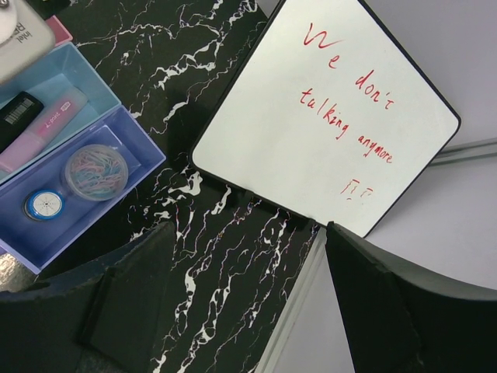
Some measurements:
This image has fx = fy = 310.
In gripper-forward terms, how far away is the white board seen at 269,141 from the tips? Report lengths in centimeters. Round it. 25
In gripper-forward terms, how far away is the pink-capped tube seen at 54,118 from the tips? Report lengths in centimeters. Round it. 19
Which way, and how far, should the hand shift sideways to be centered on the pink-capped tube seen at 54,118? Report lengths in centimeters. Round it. left: 21
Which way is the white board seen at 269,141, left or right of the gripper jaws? right
